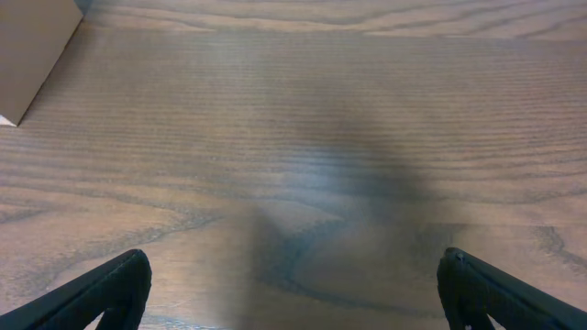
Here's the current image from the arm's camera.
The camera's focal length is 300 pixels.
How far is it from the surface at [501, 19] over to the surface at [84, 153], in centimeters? 38.6
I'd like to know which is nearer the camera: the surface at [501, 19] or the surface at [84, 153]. surface at [84, 153]
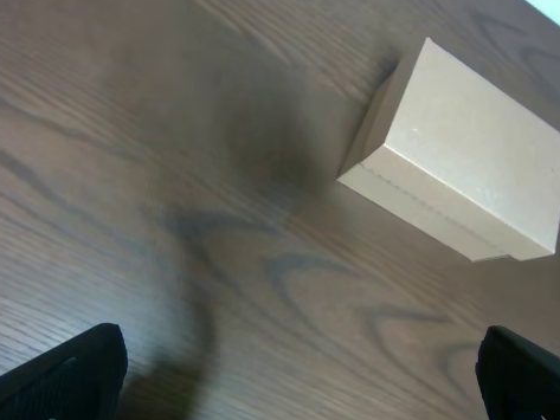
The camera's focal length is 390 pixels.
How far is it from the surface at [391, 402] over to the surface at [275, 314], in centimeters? 14.7
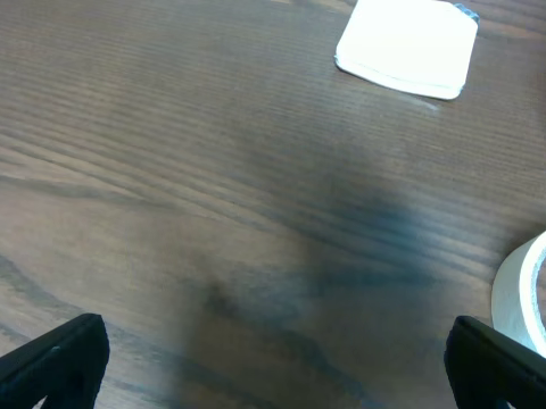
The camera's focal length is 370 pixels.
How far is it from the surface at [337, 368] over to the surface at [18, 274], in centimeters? 16.3
